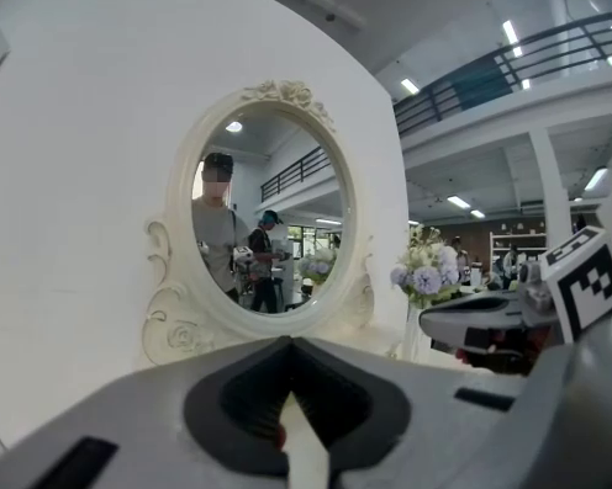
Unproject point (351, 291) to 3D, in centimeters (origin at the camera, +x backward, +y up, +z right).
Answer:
(-55.7, -14.4, 13.9)

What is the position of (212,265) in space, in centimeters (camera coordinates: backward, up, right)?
(-35.5, -4.3, -19.1)

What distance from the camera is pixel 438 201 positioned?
4093 millimetres

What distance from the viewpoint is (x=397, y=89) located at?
274.1 cm

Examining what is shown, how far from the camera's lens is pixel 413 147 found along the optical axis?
260.3 centimetres

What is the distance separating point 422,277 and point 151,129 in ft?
2.112

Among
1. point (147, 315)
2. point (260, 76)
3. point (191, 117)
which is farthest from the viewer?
point (260, 76)

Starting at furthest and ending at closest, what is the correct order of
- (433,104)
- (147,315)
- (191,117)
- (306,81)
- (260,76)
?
(433,104) → (306,81) → (260,76) → (191,117) → (147,315)

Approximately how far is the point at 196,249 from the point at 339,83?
774 mm

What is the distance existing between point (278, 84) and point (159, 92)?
302 millimetres

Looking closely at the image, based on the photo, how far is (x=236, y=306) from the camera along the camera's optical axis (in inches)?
14.44

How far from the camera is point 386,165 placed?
73.7 centimetres

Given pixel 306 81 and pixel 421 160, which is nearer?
pixel 306 81

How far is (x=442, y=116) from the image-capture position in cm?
224.7

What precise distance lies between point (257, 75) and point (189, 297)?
0.576 metres

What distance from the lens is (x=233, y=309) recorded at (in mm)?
359

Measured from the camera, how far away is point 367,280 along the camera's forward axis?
1.974 feet

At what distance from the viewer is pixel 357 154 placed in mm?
602

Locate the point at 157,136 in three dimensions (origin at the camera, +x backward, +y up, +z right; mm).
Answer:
(-280, 222, -297)

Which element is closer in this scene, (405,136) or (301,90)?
(301,90)

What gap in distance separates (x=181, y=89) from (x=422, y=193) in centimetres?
489.3

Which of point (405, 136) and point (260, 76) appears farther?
point (405, 136)

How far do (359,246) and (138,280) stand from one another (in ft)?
1.866
